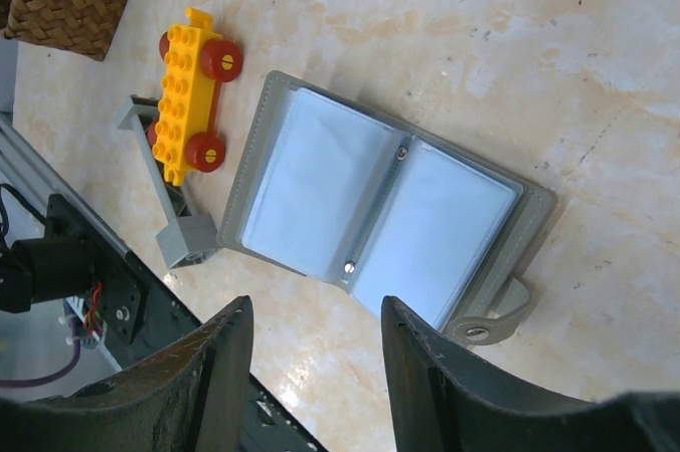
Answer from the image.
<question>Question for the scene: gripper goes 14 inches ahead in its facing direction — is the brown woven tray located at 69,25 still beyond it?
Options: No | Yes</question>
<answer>No</answer>
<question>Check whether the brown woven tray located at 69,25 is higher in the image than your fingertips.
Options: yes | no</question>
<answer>yes</answer>
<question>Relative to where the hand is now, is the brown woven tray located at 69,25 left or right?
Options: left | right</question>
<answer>left</answer>
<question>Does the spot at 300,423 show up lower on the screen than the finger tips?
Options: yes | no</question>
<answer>yes</answer>
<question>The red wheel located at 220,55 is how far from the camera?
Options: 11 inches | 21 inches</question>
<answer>11 inches</answer>
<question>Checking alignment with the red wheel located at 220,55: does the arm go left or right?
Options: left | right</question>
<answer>left</answer>
